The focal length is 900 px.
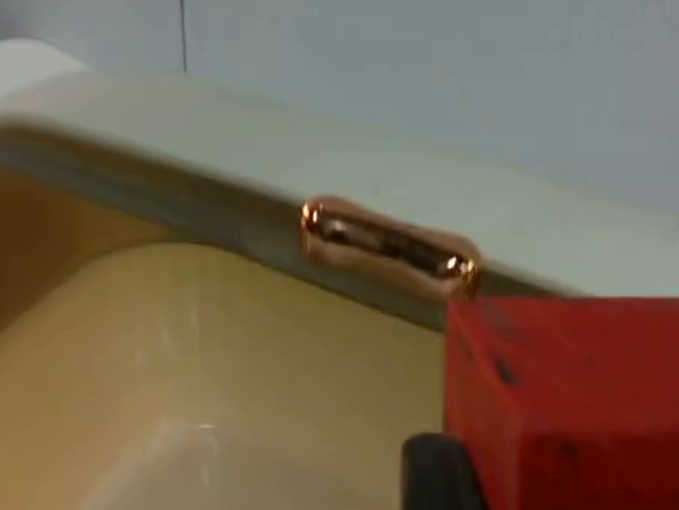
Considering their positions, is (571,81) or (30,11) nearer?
(571,81)

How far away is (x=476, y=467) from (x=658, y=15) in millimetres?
421

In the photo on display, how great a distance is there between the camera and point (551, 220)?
1.878 ft

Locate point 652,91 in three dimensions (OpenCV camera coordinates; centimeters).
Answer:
(16.7, -8.7, 49.2)

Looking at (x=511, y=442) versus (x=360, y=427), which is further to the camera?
(x=360, y=427)

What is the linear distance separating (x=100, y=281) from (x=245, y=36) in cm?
31.6

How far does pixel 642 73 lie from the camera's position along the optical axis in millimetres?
491

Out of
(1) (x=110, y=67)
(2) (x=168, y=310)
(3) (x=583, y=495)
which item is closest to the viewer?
(3) (x=583, y=495)

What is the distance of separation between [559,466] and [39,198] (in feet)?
0.913

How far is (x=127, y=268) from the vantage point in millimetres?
409

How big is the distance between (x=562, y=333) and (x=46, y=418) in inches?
13.06

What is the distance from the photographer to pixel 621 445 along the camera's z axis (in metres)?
0.085

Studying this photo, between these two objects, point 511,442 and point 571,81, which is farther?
point 571,81

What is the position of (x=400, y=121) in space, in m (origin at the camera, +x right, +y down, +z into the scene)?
(0.041, -0.090, 0.609)

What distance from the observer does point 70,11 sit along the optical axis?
779mm

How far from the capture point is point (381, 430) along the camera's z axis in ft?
1.463

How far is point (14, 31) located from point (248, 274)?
543 mm

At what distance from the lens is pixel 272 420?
0.470 m

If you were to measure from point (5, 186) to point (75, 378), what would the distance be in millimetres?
128

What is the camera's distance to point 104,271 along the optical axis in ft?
1.303

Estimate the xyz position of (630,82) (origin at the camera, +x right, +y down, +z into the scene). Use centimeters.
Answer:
(15.7, -9.3, 49.7)

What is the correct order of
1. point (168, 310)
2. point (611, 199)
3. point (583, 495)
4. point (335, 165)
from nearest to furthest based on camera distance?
point (583, 495)
point (168, 310)
point (611, 199)
point (335, 165)

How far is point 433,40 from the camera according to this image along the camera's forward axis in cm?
56.2
